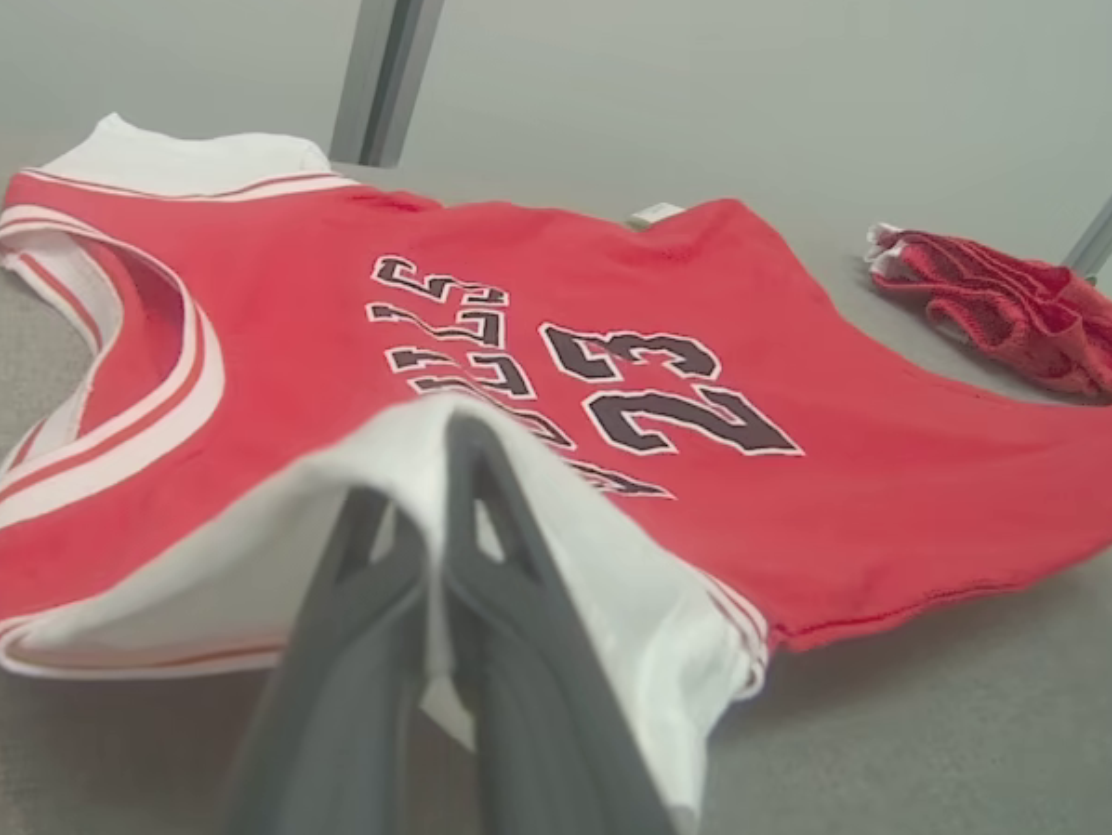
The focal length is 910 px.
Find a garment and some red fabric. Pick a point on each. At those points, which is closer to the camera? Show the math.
Garment: at (787, 491), depth ≈ 32.1 cm
Red fabric: at (1025, 311), depth ≈ 48.4 cm
Comparison: 32.1 < 48.4
Answer: garment
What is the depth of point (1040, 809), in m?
0.277
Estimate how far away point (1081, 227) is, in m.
1.174
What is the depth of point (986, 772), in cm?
27.9
